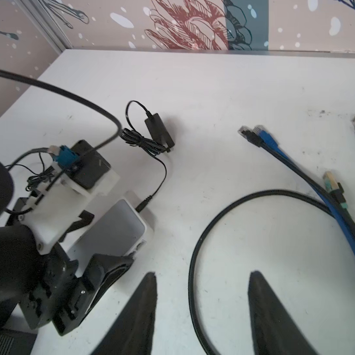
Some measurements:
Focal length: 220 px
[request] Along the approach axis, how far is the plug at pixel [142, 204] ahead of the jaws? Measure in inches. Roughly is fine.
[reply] 7 inches
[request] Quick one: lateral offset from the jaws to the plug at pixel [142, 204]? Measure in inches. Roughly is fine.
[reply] 3 inches to the left
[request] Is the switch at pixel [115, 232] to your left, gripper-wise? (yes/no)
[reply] yes
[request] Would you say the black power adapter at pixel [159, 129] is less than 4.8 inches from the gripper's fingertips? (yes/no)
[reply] no
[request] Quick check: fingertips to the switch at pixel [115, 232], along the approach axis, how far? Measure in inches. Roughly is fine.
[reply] 6 inches
